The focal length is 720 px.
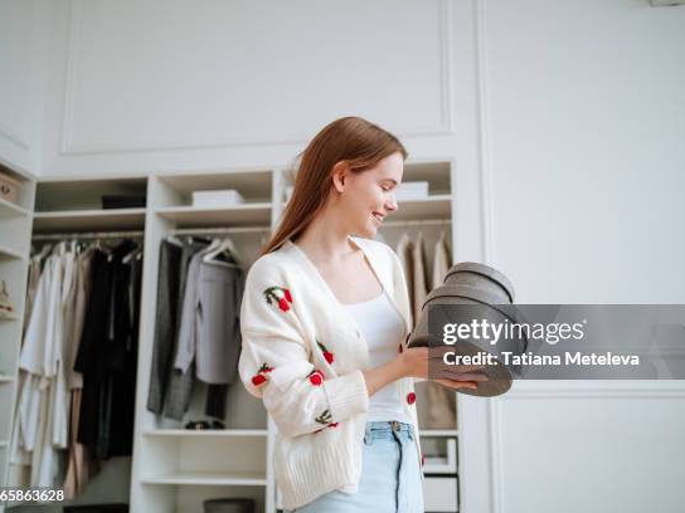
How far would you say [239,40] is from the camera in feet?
12.8

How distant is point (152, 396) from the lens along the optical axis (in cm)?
347

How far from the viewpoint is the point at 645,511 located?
308cm

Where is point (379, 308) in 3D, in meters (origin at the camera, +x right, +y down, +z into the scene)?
(0.07, 0.10, 1.34)

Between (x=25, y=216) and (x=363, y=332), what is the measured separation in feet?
9.79

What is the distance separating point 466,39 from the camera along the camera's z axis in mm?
3676

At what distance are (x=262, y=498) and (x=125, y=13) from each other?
276 centimetres

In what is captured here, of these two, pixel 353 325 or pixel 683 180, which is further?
pixel 683 180

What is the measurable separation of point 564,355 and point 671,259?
195 cm

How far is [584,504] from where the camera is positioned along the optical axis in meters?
3.12

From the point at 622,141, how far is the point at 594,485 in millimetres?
1607

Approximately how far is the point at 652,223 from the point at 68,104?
309cm

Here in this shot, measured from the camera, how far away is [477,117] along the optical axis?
140 inches

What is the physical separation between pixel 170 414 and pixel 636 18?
2.99 metres

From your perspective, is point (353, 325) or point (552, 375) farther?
point (552, 375)

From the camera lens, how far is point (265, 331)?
1243 millimetres

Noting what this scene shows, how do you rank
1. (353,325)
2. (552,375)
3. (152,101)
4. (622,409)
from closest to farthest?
1. (353,325)
2. (552,375)
3. (622,409)
4. (152,101)

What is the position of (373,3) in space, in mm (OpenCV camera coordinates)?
(162, -1333, 3800)

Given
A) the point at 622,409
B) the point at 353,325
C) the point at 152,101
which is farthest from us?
the point at 152,101

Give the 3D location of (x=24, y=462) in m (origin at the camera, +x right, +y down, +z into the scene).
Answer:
(-1.56, 1.01, 3.59)

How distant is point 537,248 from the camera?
134 inches

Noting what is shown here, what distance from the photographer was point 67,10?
163 inches

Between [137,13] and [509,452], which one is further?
[137,13]
